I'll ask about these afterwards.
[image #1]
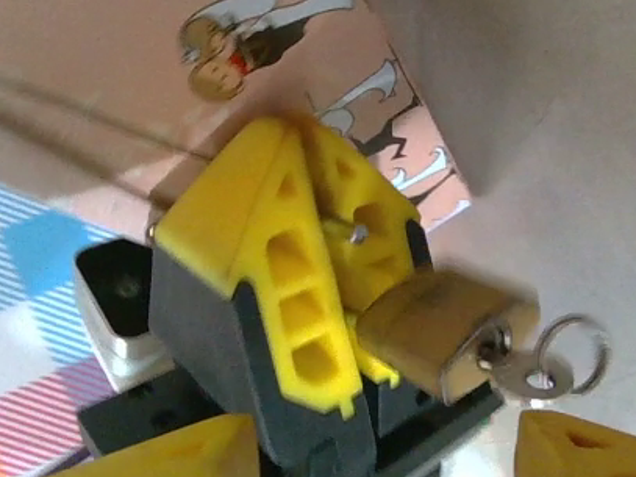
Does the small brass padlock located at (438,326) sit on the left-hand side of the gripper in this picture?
No

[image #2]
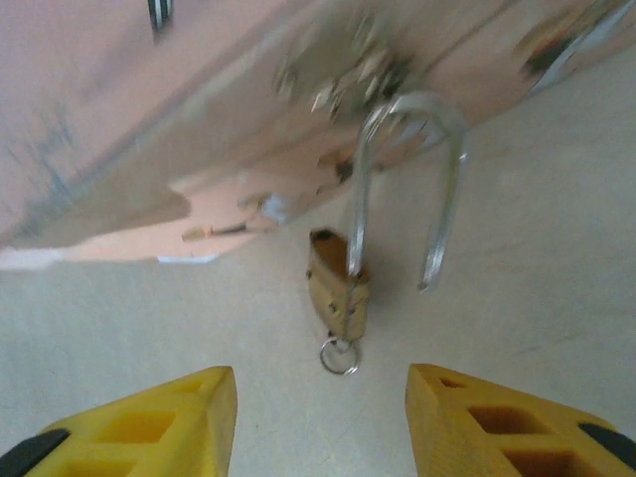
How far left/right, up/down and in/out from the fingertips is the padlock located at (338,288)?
0.2 inches right, 0.3 inches up and 1.3 inches forward to reach the padlock located at (338,288).

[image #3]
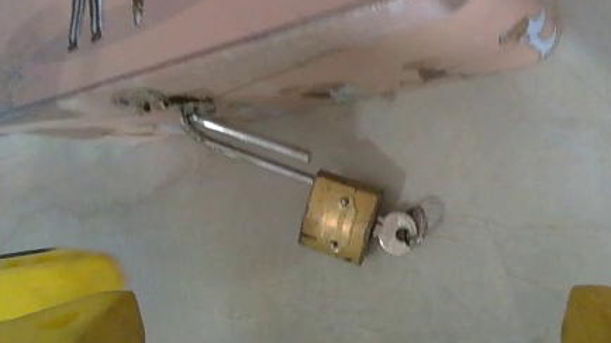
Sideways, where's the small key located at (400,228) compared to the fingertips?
Best guess: 0.8 inches right.

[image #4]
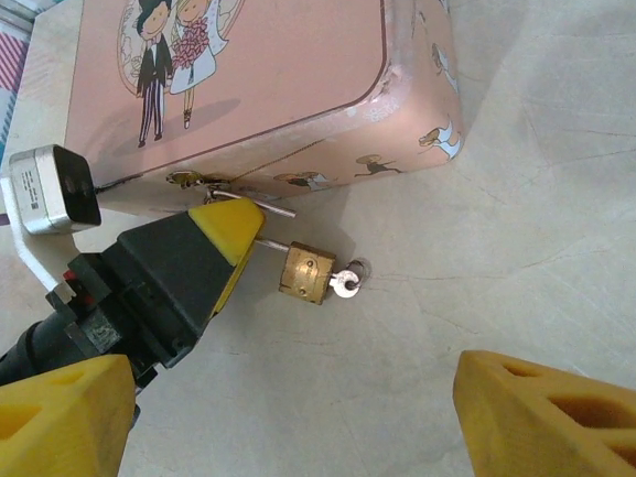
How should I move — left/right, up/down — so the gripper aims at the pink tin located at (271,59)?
The move is 0.3 inches left and 2.0 inches up.

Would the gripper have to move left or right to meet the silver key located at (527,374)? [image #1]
That's right.

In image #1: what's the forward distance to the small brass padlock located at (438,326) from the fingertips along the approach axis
About 1.1 inches along the axis.

